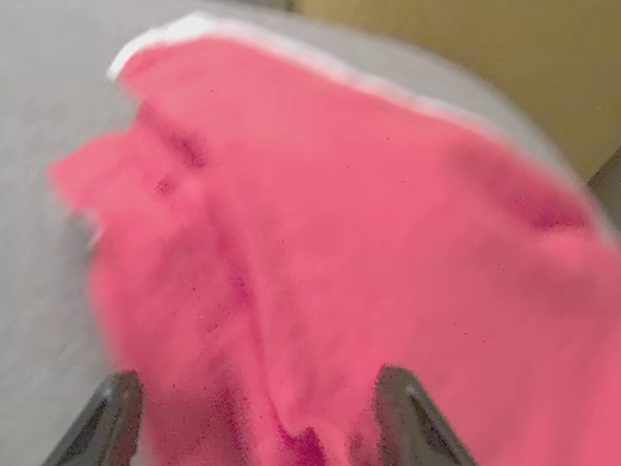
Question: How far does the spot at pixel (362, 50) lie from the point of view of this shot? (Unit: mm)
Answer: ~329 mm

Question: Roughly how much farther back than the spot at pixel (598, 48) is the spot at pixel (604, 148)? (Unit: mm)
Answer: ~80 mm

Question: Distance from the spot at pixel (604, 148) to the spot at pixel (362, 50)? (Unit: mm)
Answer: ~320 mm

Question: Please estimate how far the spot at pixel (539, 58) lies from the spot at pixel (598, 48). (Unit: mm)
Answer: ~44 mm

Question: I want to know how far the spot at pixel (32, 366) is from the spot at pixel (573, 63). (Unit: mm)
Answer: ~460 mm

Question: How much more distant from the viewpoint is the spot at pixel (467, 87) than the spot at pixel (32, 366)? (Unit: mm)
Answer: ~215 mm

